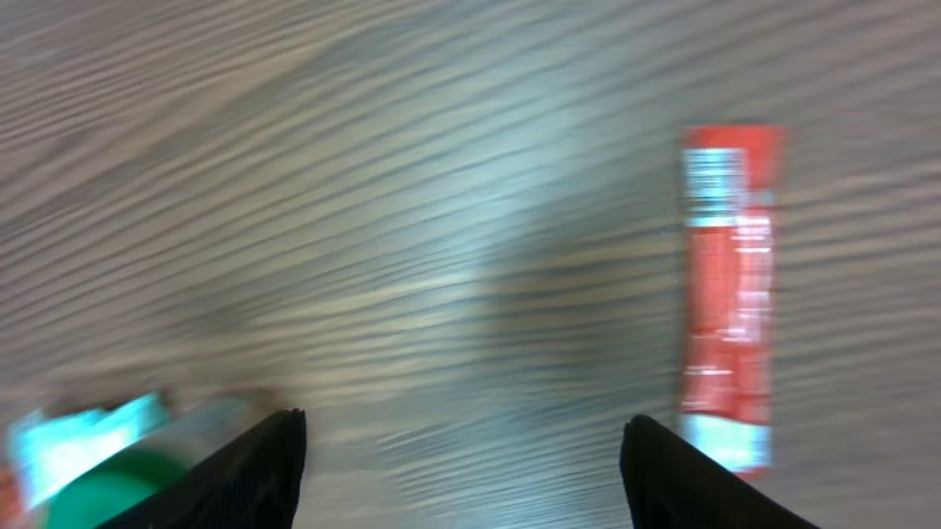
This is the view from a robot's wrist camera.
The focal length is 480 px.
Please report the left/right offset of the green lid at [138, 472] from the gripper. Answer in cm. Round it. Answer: left 12 cm
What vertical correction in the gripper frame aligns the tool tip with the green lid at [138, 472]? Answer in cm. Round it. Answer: down 7 cm
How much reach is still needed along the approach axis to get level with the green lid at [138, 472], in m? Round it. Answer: 0.05 m
